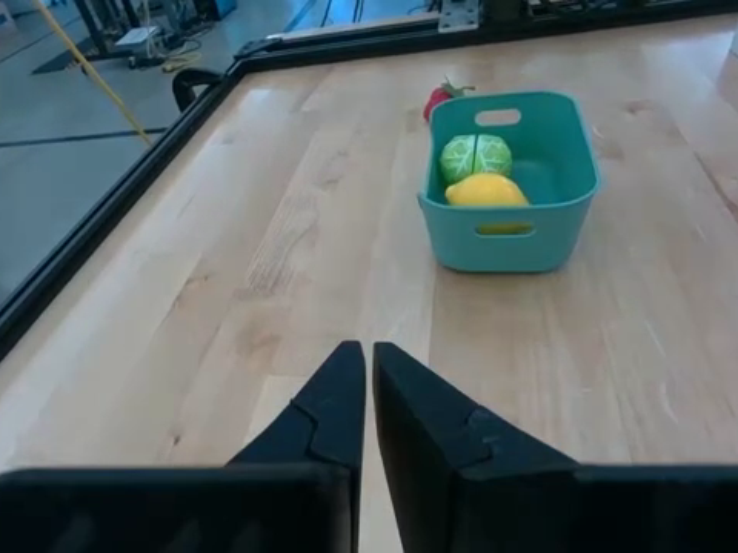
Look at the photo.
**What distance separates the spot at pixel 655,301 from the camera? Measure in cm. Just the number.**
30.2

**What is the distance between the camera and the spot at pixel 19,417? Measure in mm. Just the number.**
296

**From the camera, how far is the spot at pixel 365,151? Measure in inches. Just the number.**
19.4

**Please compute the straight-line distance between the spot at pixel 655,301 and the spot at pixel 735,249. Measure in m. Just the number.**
0.070

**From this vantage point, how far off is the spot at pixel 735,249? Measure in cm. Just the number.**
32.4

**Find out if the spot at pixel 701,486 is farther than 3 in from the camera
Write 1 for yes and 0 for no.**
0

